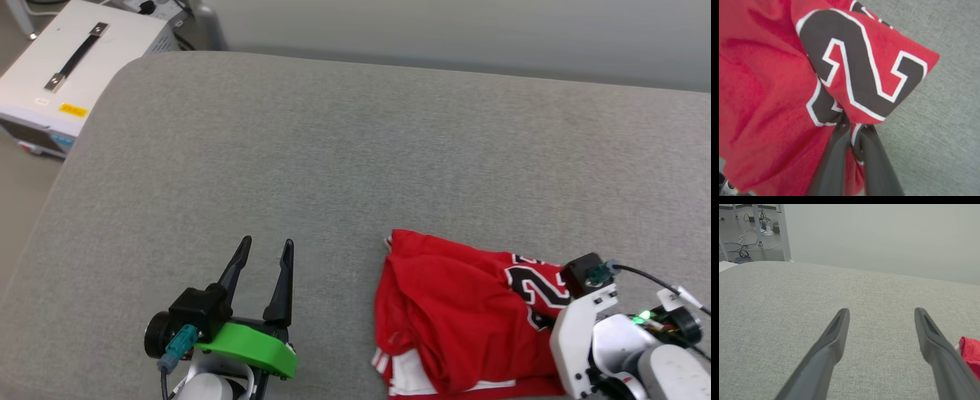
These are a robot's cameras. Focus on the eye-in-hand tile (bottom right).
From the camera, how far is the point at (789, 306)?
(A) 0.29 metres
(B) 0.58 metres
(C) 2.35 metres
(D) 1.16 metres
A
From the camera, how far is the point at (896, 230)?
(A) 1.67 metres
(B) 0.98 metres
(C) 2.84 metres
(D) 0.58 metres
D
From the camera, how far is the point at (965, 216)?
(A) 0.79 metres
(B) 0.50 metres
(C) 0.32 metres
(D) 1.25 metres
B
From the camera, how far is the point at (887, 224)?
(A) 0.57 metres
(B) 0.31 metres
A
From the camera, how far is the point at (729, 238)?
(A) 0.34 metres
(B) 0.75 metres
(C) 1.64 metres
C
From the camera, how far is the point at (784, 373)?
(A) 0.10 metres
(B) 0.14 metres
(C) 0.07 metres
(D) 0.19 metres
D
what is distance between the point at (965, 216) and the point at (896, 230)
(A) 0.35 metres
(B) 0.24 metres
B
